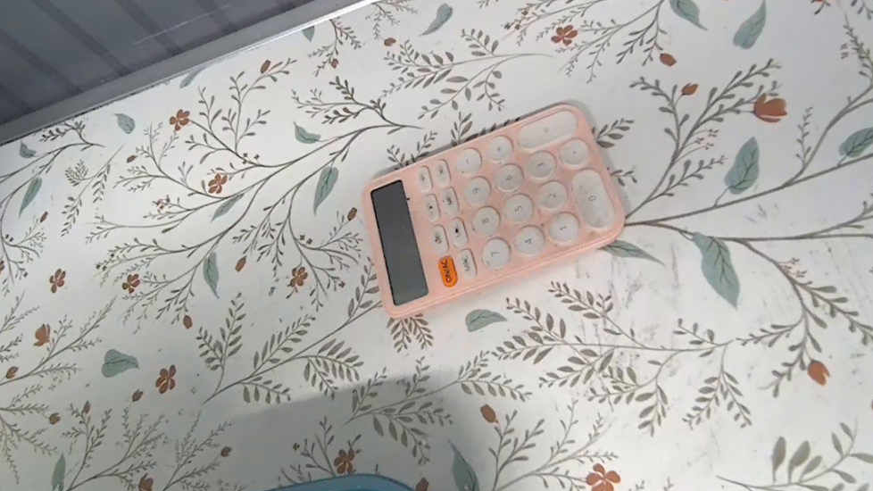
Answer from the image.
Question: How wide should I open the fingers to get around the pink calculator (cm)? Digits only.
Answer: 8.4

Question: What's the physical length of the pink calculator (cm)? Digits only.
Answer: 14.0

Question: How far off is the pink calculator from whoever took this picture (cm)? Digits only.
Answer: 34.0

